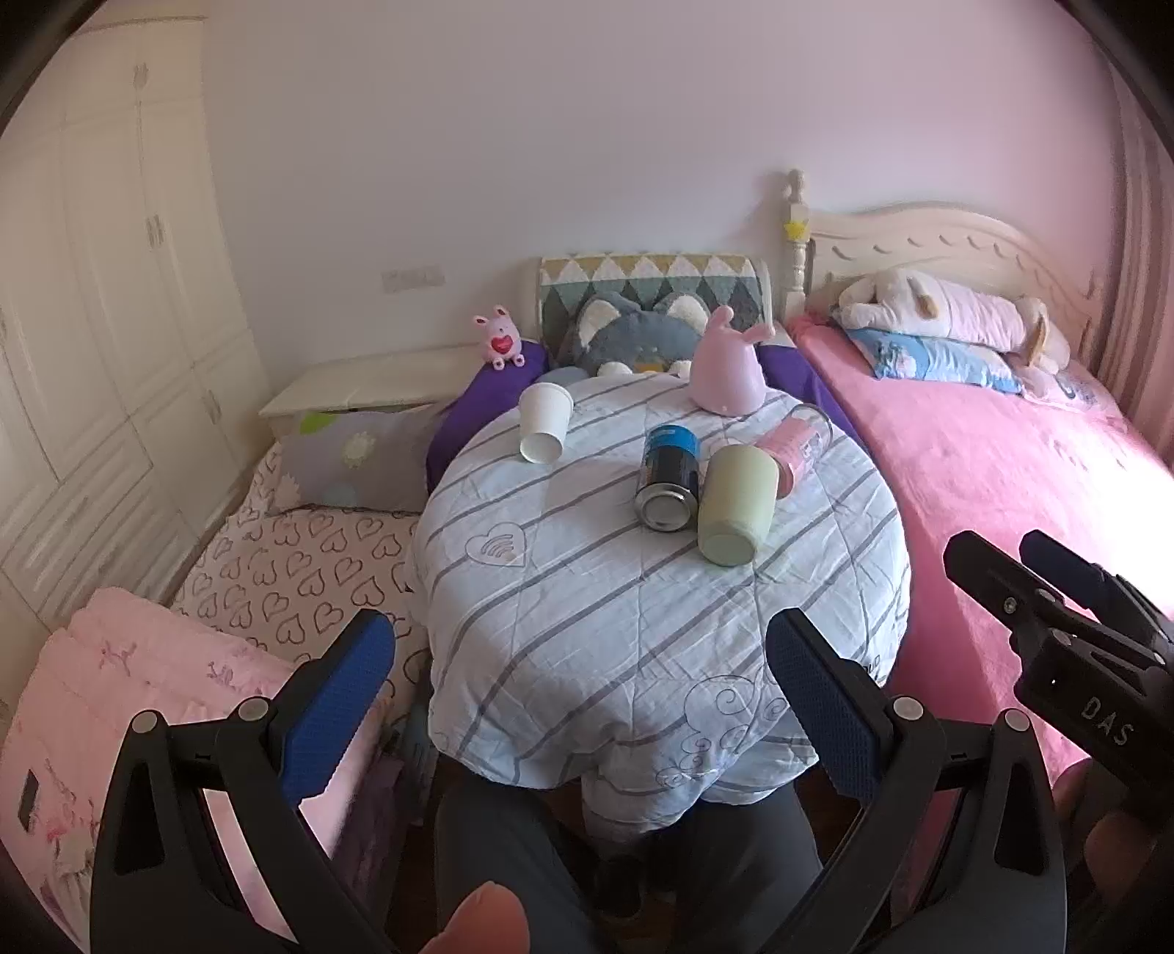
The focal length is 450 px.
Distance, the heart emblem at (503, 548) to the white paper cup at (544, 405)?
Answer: I'd say 20.2 cm.
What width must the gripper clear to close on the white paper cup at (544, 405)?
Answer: Close to 5.9 cm.
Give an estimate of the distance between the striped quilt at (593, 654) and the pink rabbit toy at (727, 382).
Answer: Roughly 41.2 cm.
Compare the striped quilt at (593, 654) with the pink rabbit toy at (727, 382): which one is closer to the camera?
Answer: It looks like the striped quilt is nearer.
